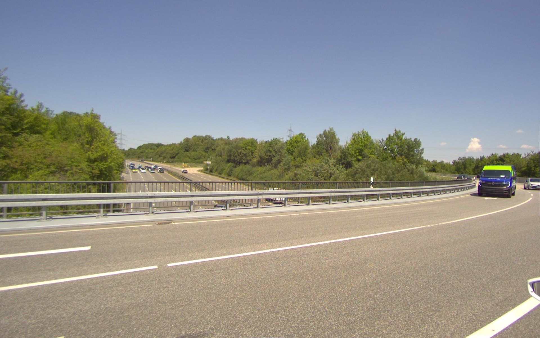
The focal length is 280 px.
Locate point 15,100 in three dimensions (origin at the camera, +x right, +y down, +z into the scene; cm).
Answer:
(-2404, -639, 2598)

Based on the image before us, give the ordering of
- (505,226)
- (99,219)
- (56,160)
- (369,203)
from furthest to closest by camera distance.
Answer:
1. (56,160)
2. (369,203)
3. (505,226)
4. (99,219)

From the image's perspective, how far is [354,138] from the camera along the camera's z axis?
6896 cm

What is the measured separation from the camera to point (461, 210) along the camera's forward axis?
1159cm

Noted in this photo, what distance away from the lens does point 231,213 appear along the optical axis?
9.59m

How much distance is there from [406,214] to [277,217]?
4953mm

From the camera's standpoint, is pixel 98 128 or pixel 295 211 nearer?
pixel 295 211

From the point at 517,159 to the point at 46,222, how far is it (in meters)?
103

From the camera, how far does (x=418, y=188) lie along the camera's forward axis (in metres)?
18.9

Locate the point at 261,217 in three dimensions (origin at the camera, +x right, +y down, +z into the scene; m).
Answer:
(-0.33, 1.41, 8.74)

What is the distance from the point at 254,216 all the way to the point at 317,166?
59.8m

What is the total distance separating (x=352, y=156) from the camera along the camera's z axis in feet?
213

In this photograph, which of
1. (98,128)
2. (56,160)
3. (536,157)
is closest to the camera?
(56,160)

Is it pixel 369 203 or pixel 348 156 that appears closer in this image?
pixel 369 203

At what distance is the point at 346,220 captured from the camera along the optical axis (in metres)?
8.70

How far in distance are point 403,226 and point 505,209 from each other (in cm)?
797

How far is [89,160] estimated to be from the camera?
28.5m

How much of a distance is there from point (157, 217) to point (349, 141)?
6752 cm

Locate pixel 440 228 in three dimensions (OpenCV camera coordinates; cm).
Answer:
(465, 152, 763)

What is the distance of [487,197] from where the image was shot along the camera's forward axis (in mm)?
18523

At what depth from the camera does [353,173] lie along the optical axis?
57071 mm

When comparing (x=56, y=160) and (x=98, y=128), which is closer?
(x=56, y=160)

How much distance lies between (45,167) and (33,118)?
940 centimetres
